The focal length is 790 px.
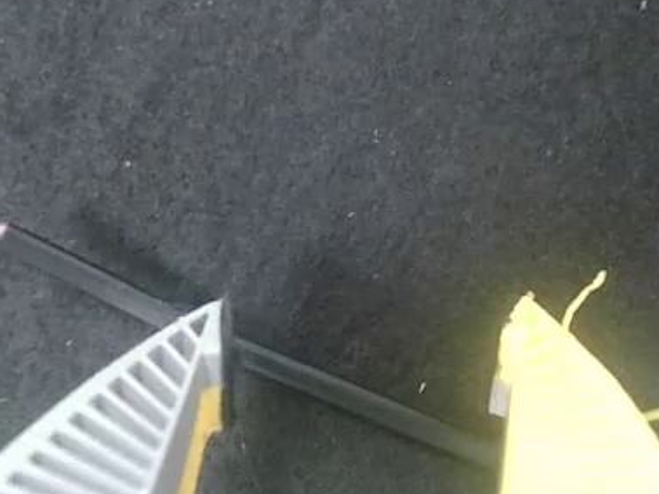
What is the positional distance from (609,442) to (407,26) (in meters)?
0.087

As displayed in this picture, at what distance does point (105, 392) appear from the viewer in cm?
10.3

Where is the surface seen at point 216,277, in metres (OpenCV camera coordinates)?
(-0.021, 0.006, 0.147)

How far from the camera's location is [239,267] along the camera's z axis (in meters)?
0.147

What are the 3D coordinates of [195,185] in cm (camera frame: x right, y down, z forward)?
(-2.5, -1.1, 14.6)

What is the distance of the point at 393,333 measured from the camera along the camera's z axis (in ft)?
0.491

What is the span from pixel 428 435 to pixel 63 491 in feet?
0.264

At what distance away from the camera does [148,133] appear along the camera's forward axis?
14.5cm

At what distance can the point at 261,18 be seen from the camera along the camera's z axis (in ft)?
0.478

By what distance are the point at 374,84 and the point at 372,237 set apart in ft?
0.094

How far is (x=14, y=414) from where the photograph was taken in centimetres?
14.5

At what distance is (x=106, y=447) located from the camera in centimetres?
9.7

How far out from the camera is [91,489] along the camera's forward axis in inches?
3.52

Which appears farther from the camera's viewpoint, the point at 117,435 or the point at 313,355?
the point at 313,355

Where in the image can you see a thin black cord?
(346, 390)

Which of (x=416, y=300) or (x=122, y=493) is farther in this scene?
(x=416, y=300)

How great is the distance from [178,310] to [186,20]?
54mm
